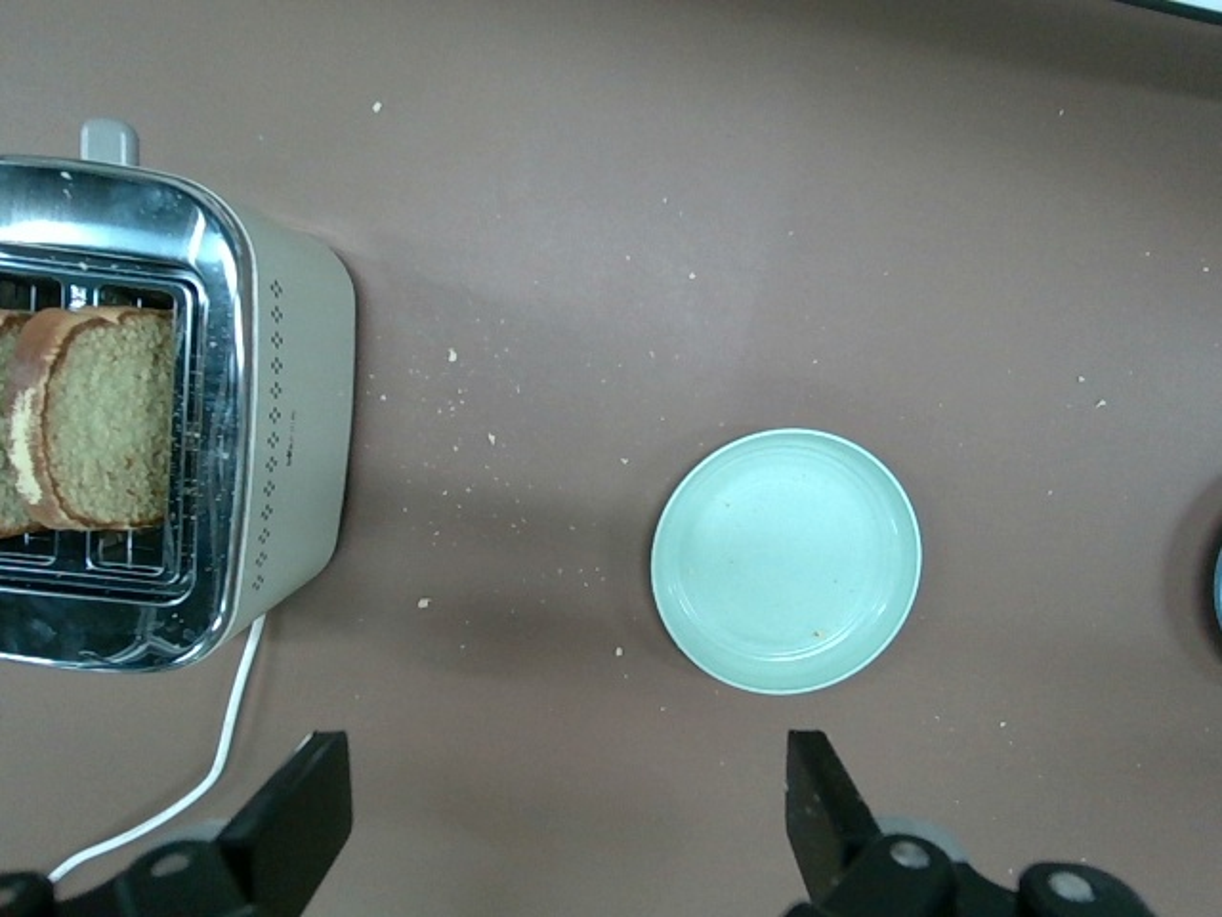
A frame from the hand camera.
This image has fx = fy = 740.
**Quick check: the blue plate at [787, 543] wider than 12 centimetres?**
yes

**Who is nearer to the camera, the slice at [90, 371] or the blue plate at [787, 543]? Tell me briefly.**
The slice is nearer.

